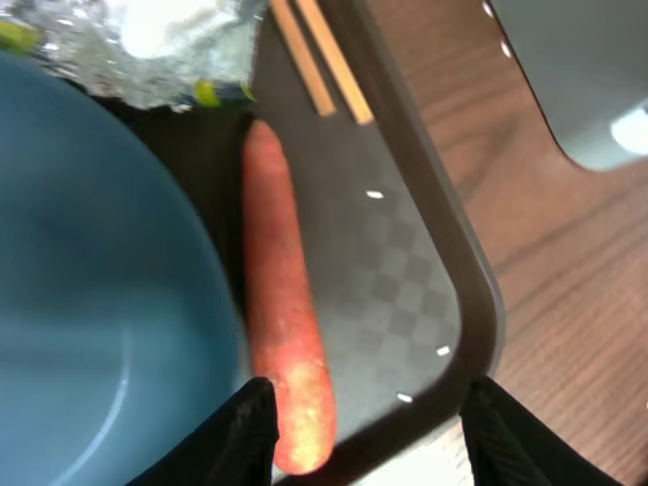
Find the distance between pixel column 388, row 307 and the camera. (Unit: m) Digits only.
0.197
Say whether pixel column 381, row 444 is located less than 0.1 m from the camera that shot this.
No.
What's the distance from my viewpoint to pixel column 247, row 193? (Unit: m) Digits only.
0.177
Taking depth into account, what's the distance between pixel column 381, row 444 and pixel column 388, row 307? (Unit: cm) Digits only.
5.9
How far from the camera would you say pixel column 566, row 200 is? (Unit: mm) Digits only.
218
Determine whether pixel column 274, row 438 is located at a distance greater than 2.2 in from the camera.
Yes.
